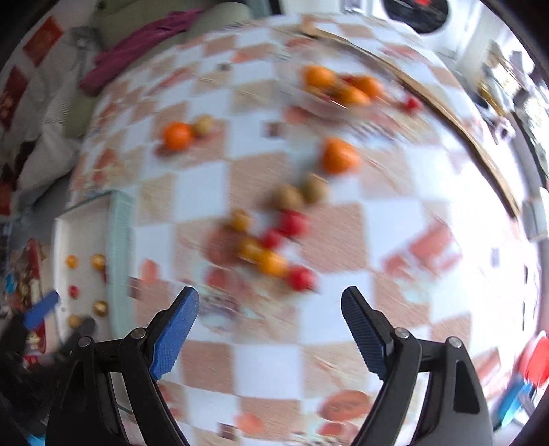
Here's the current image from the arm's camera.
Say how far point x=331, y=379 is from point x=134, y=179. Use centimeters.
I'd say 33.4 centimeters.
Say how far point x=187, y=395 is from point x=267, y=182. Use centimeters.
I'd say 25.7 centimeters.
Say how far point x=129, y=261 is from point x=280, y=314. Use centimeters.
I'd say 19.2 centimeters.
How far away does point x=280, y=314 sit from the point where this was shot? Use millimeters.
I'd say 180 millimeters.
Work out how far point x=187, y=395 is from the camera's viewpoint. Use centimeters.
17.7 centimeters, roughly.
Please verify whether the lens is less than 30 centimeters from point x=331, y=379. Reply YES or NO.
YES
